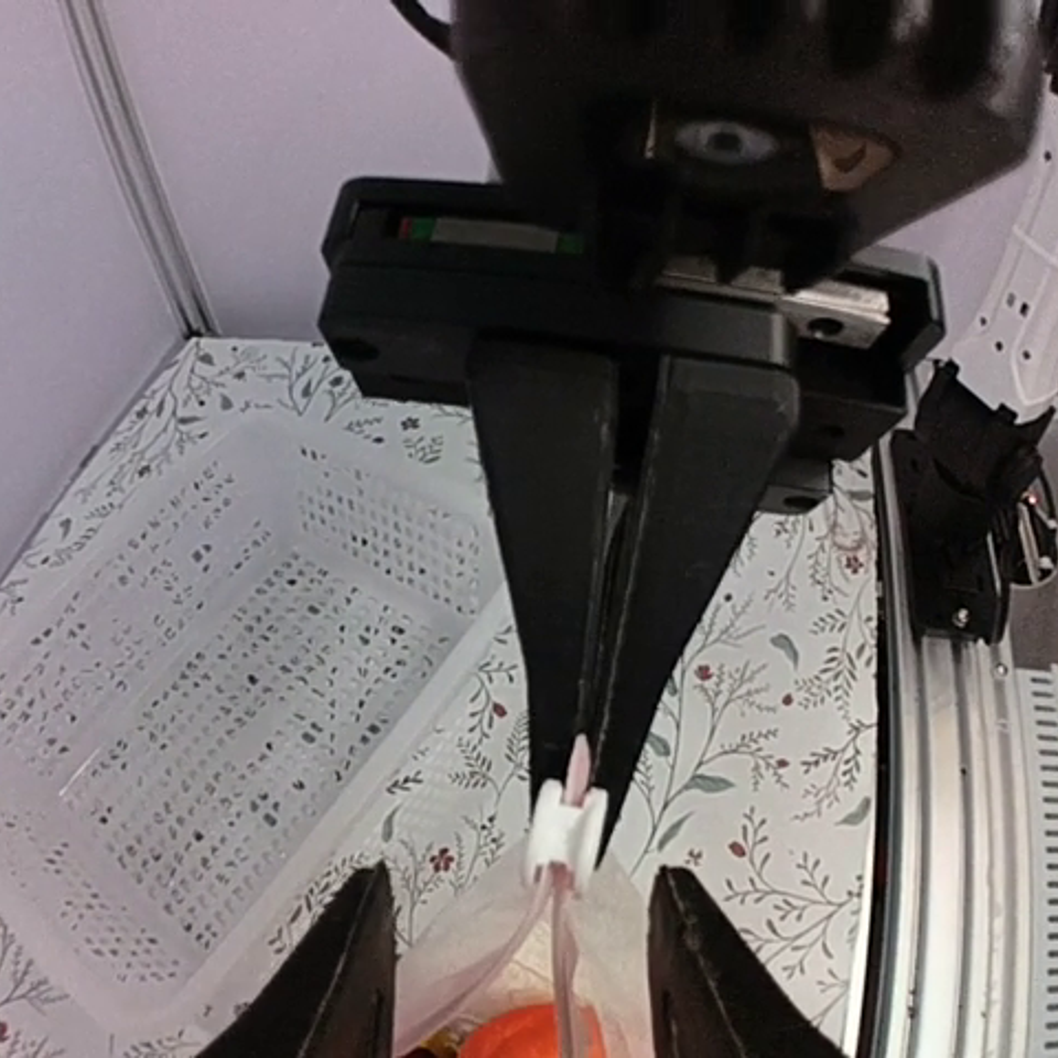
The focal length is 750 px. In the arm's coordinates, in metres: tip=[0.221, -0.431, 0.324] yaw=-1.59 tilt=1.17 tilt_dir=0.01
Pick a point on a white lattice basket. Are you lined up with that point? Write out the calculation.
White lattice basket: pixel (157, 759)
Where the gripper would land if lowered straight down: (565, 1020)
Offset right in the image ≈ -0.268 m
Offset up in the image ≈ 0.150 m
Image right, in the arm's axes = (cos(yaw), sin(yaw)) = (cos(-1.59), sin(-1.59)) = (-0.019, -1.000)
Image up, in the arm's axes = (-sin(yaw), cos(yaw)) = (1.000, -0.019)
Move = offset right × image right + offset up × image up = -0.268 × (-0.019, -1.000) + 0.150 × (1.000, -0.019) = (0.155, 0.265) m
Goal = tip + move = (0.221, -0.431) + (0.155, 0.265) = (0.376, -0.166) m
Length of the move = √(0.155² + 0.265²) = 0.307 m
Lined up (within 0.02 m)? 0.307 ≥ 0.02, so no
